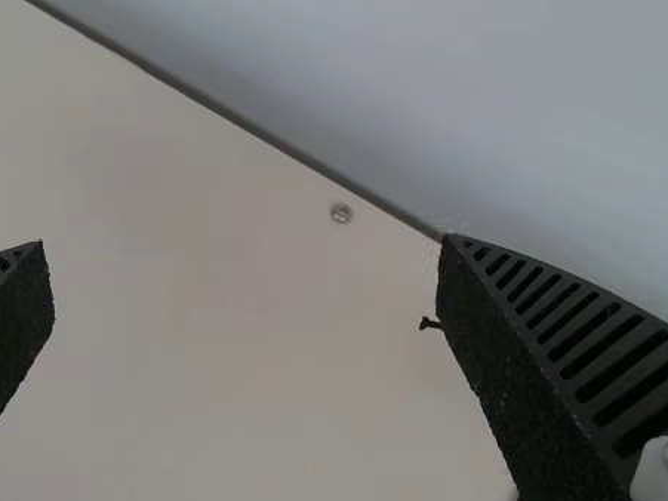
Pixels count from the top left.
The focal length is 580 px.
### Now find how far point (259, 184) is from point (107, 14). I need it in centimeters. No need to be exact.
20 centimeters

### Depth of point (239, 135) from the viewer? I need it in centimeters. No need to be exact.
40 centimeters

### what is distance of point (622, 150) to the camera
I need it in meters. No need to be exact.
0.33 meters

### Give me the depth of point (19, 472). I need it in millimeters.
275 millimeters

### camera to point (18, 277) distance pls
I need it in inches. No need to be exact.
4 inches

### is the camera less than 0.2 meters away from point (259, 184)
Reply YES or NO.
NO

